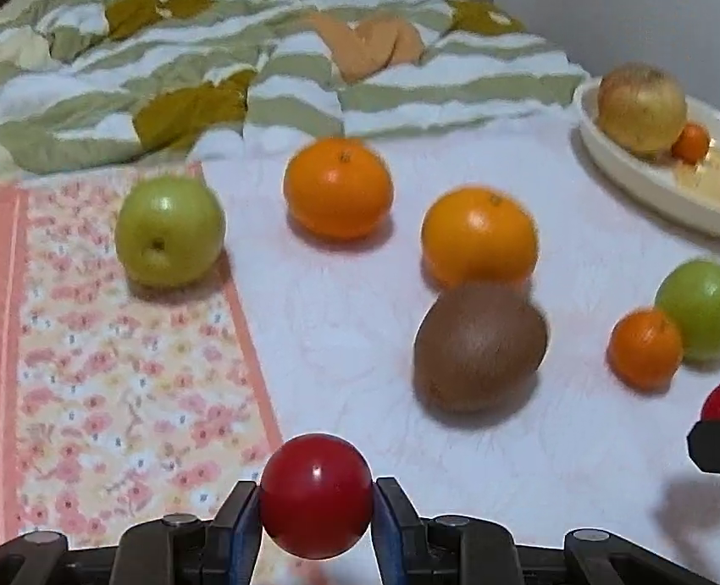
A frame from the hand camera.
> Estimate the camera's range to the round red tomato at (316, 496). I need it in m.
0.133 m
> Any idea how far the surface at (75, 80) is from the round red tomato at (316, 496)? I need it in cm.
83.5 cm
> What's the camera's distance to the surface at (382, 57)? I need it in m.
0.965 m
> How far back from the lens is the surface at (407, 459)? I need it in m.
0.244 m
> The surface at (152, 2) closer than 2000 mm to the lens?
yes
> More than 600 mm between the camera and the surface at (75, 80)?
yes
